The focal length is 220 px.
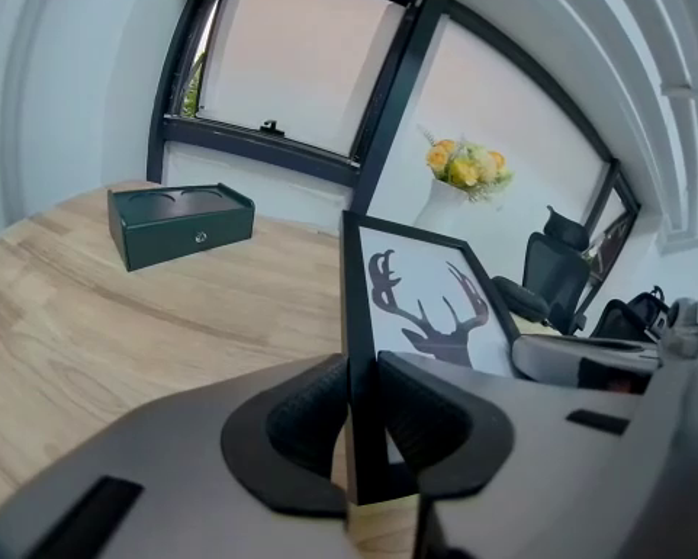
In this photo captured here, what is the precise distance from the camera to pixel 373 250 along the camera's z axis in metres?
0.170

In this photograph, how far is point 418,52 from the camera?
0.524m

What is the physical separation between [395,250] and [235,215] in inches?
13.09

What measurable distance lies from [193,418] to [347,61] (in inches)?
43.52

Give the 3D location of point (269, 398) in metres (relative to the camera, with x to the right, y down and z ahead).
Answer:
(-0.029, 0.043, 0.073)

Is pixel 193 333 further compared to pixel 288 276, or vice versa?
pixel 288 276

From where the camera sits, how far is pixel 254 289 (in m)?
0.322

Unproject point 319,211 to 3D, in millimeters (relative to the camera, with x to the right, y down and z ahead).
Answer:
(-130, -297, 924)

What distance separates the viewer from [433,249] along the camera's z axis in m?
0.196

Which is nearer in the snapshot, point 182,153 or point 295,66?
point 295,66

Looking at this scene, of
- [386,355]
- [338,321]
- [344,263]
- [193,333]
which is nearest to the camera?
[386,355]

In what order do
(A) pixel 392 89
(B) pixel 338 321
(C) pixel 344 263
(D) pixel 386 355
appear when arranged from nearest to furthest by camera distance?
(D) pixel 386 355 → (C) pixel 344 263 → (B) pixel 338 321 → (A) pixel 392 89

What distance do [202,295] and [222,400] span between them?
0.843 feet

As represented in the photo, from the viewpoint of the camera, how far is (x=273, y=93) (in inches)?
28.31

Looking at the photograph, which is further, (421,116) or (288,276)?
(421,116)

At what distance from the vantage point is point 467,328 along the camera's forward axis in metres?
0.149

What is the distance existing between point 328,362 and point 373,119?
87.7 cm

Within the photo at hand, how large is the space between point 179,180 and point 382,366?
3.721 feet

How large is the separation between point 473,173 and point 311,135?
788 millimetres

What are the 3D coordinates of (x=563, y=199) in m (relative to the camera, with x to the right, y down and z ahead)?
(1.388, -0.481, 0.985)

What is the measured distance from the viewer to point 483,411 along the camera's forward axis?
5.9cm

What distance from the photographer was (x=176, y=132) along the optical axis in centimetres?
63.9

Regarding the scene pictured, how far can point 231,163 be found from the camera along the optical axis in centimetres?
77.2
